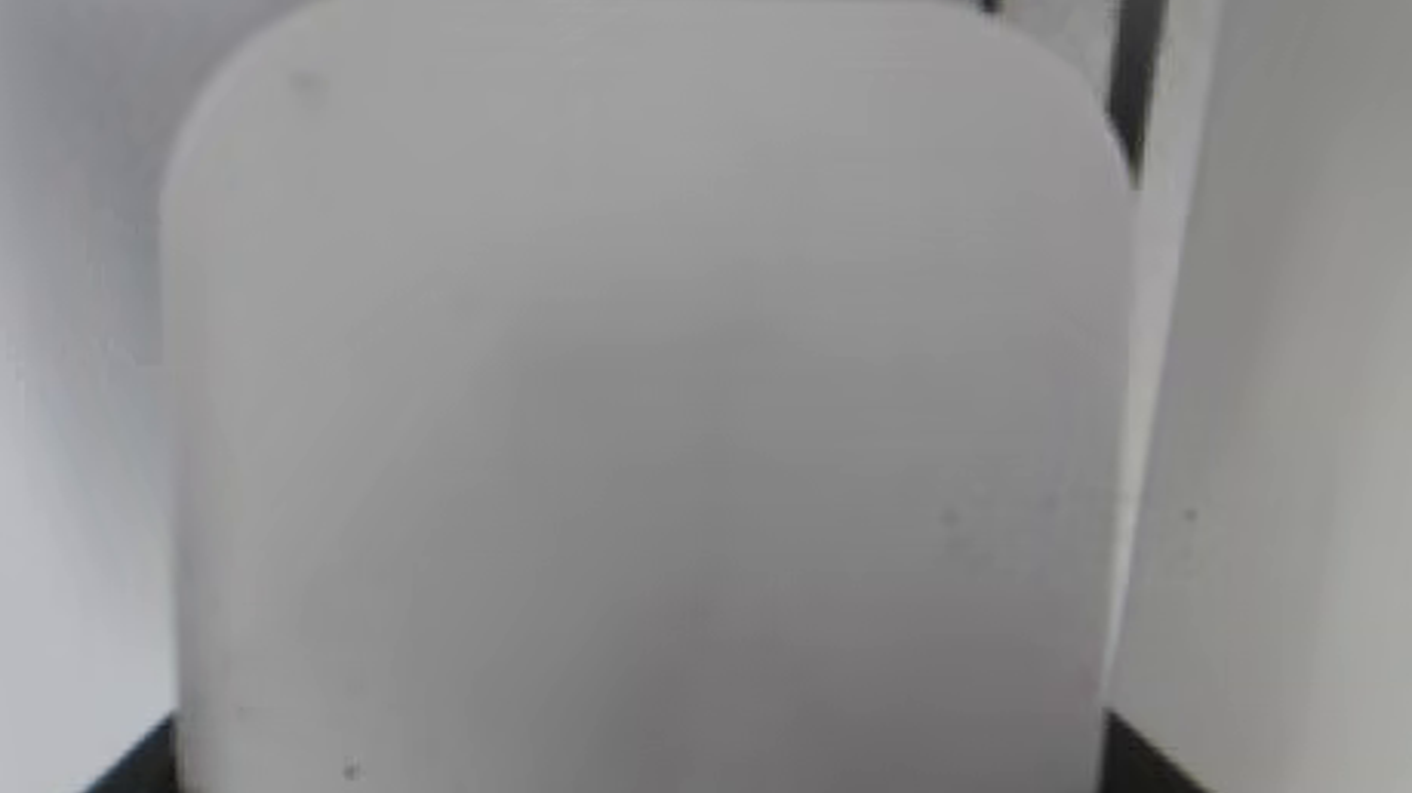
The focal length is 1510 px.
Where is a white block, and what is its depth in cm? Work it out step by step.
Pixel: (638, 631)
Edge pixels: (183, 631), (1102, 631)
Size in the image = 1102 - 183 = 919 px
True size ≈ 6.1 cm
Depth = focal length * true size / size in the image = 1510 * 6.1 / 919 = 10.0 cm
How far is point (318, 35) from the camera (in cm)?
9.3
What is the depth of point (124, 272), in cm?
13.2
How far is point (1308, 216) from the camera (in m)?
0.138
